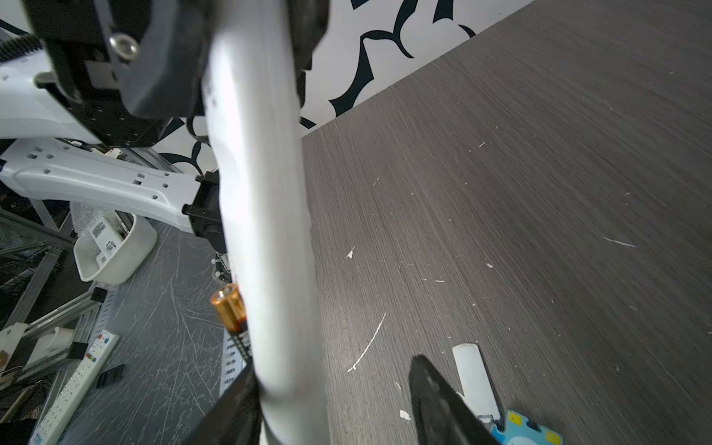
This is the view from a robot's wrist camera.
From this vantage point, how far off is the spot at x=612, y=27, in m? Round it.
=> Estimated at 0.37 m.
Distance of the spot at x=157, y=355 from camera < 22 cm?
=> No
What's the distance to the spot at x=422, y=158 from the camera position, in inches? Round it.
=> 16 in or so.
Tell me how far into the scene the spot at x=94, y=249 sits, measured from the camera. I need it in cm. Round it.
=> It's 63 cm away.
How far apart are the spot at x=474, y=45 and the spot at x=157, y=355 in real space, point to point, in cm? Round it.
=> My estimate is 78 cm.
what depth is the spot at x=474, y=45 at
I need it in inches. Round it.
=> The depth is 19 in.
